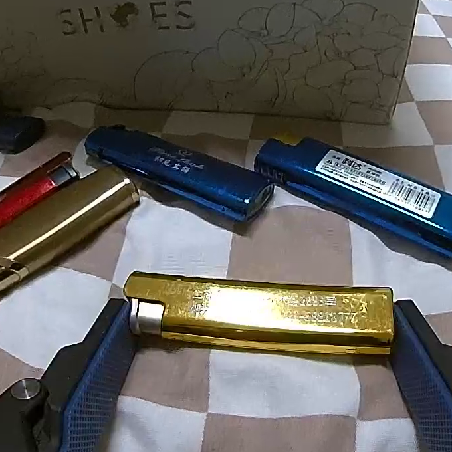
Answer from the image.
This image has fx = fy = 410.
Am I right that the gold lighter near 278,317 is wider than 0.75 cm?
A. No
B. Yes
B. Yes
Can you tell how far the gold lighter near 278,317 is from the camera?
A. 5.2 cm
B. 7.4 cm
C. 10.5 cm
C. 10.5 cm
